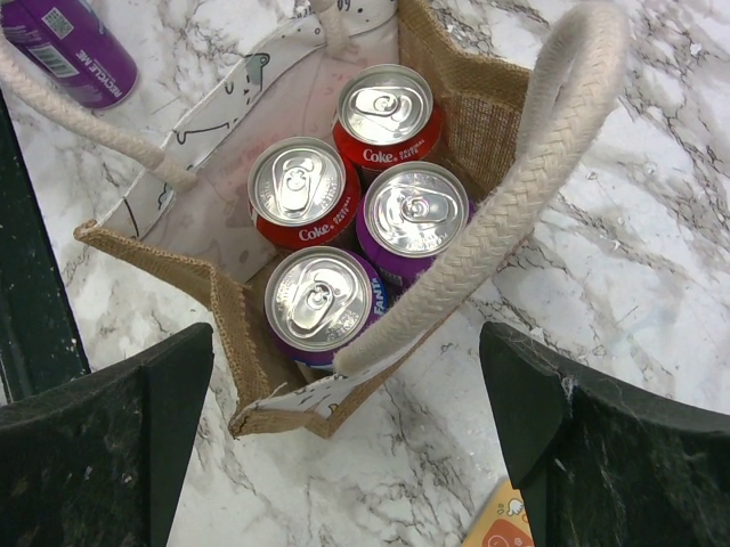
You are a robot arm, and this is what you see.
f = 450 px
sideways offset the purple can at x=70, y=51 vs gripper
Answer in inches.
9.1 inches to the left
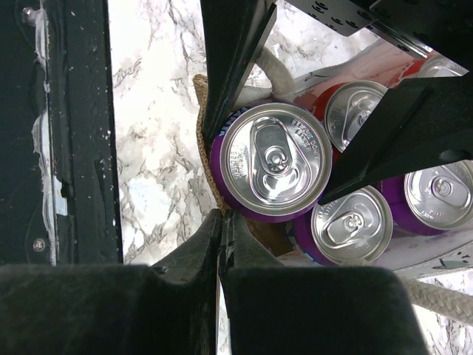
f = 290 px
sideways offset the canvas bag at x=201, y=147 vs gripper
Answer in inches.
0.5 inches to the left
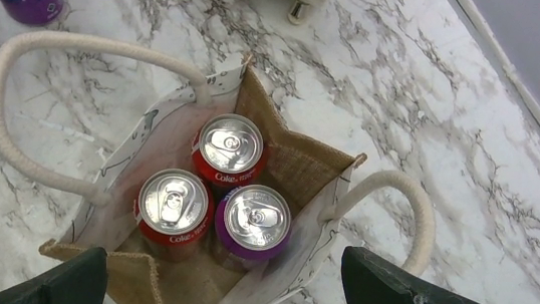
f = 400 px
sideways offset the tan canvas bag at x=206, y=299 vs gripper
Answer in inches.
1.1 inches to the left
